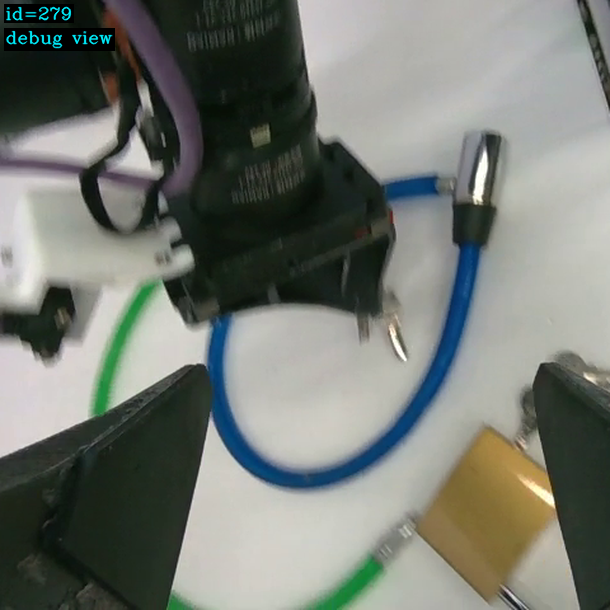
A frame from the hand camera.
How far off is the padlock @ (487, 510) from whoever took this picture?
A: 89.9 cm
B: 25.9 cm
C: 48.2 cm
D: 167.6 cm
B
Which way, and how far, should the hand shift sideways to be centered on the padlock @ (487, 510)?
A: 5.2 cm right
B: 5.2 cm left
A
